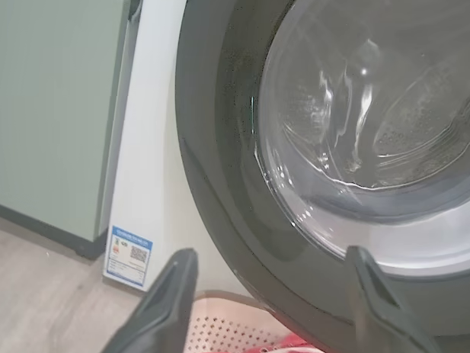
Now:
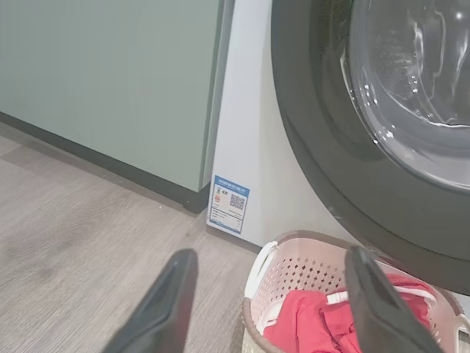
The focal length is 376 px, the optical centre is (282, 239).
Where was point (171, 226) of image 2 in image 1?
[61, 277]
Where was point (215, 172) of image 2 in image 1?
[113, 222]
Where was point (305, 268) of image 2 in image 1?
[214, 327]
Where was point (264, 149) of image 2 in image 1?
[168, 202]
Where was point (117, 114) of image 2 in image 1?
out of view
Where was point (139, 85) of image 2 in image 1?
[18, 123]
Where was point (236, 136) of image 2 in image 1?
[136, 187]
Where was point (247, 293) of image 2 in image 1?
out of view
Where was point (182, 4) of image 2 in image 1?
[70, 43]
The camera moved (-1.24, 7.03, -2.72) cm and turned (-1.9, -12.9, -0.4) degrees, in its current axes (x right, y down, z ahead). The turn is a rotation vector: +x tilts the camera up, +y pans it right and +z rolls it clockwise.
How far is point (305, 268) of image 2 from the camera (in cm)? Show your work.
In image 1: (214, 327)
Lens distortion: small
Corrected for the turn = (214, 327) rotated by (1.9, 12.9, 0.4) degrees = (299, 313)
Disparity in y = 313 - 268 = 45 px
Pixels from centre = 313 - 239 = 74 px
Depth = (focal length * move down - pixels from centre * move ahead) / disparity = (376 * 7.03 - 74 * (-2.72)) / 45 = (2643.28 - (-201.28)) / 45 = 2844.56 / 45 = 63.2 cm
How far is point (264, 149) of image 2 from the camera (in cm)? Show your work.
In image 1: (168, 202)
Lens distortion: small
Corrected for the turn = (168, 202) rotated by (1.9, 12.9, 0.4) degrees = (256, 191)
Disparity in y = 191 - 149 = 42 px
Pixels from centre = 191 - 239 = -48 px
Depth = (focal length * move down - pixels from centre * move ahead) / disparity = (376 * 7.03 - (-48) * (-2.72)) / 42 = (2643.28 - 130.56) / 42 = 2512.72 / 42 = 59.8 cm
